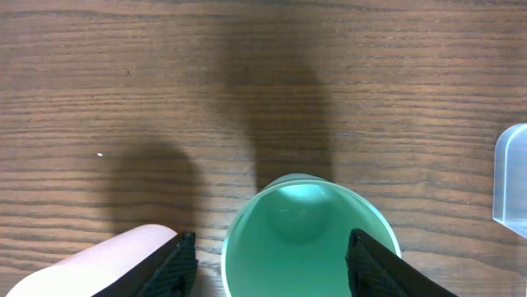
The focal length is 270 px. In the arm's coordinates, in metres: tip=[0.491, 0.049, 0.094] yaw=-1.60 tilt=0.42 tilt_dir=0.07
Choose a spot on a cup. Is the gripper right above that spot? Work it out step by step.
Cup: at (288, 233)
Going straight down, the gripper lands at: (269, 191)
Gap right in the picture ≈ 0.014 m
Gap up in the picture ≈ -0.031 m
Picture right, in the arm's axes = (cos(yaw), sin(yaw)) = (cos(-1.60), sin(-1.60)) = (-0.029, -1.000)
Picture up, in the arm's axes = (-sin(yaw), cos(yaw)) = (1.000, -0.029)
Move = gap right · picture right + gap up · picture up = 0.014 · (-0.029, -1.000) + (-0.031) · (1.000, -0.029) = (-0.031, -0.013) m
Target = tip + move = (0.491, 0.049) + (-0.031, -0.013) = (0.460, 0.036) m
Length of the move = √((-0.031)² + (-0.013)²) = 0.034 m
Lined up (within 0.02 m)? 0.034 ≥ 0.02, so no
